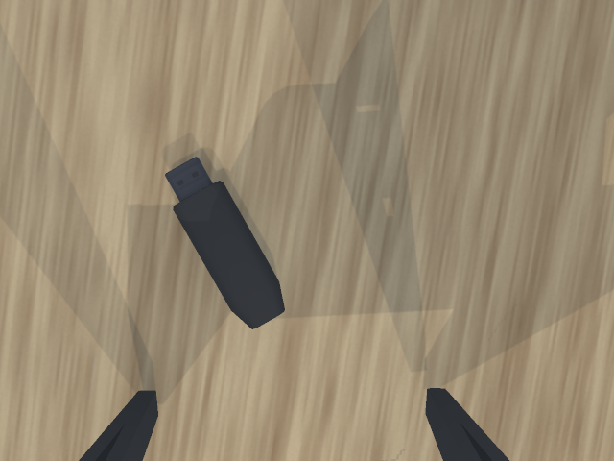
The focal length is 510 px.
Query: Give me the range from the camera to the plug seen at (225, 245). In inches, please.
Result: 4.2
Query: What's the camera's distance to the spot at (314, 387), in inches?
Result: 4.7
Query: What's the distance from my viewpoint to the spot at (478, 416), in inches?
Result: 4.8
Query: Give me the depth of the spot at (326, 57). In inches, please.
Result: 4.5
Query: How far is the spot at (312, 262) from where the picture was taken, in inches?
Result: 4.6
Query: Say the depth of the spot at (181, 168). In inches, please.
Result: 4.2
